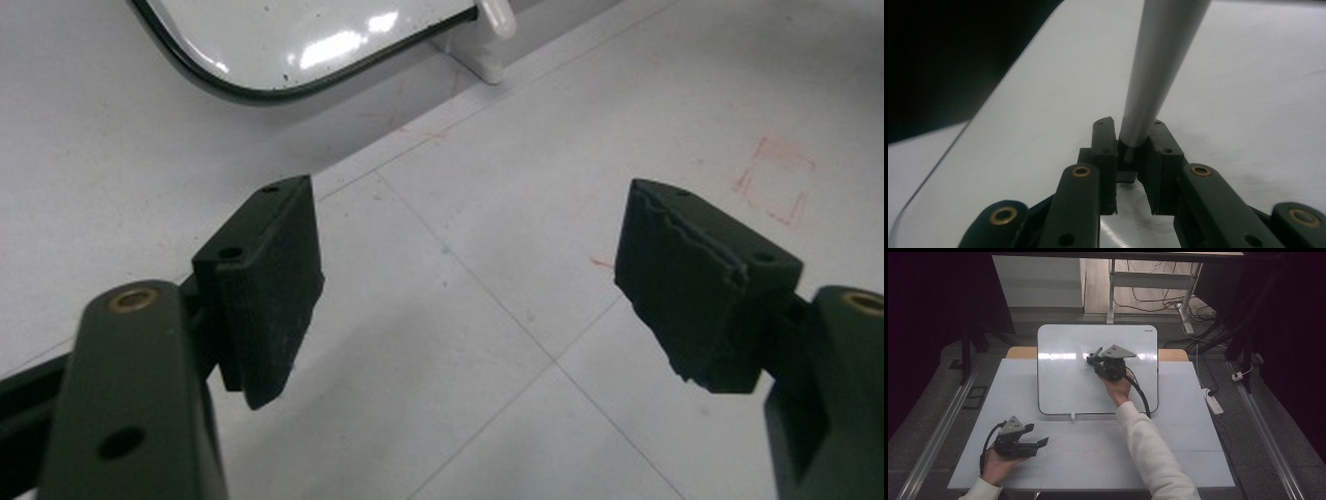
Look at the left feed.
The desk at (501, 397) is how far from the camera? I need it in inches.
=> approx. 5.2 in
For the log: distance between the spot at (29, 263) and the desk at (501, 397)? I need it in inches.
=> approx. 5.9 in
Report the depth value at the spot at (369, 373). I need it in inches.
=> approx. 5.2 in
I want to know how far the spot at (424, 165) is from the camera. I need it in inches.
=> approx. 6.8 in
What's the camera depth reading for the spot at (313, 407)? I need it in inches.
=> approx. 4.9 in
How far back from the lens is the spot at (558, 265)? I need it in inches.
=> approx. 6.2 in
Estimate the camera's range to the spot at (530, 145). I need it in inches.
=> approx. 7.3 in
How far are the spot at (558, 265) and the spot at (530, 145) from each other? I need it in inches.
=> approx. 2.2 in
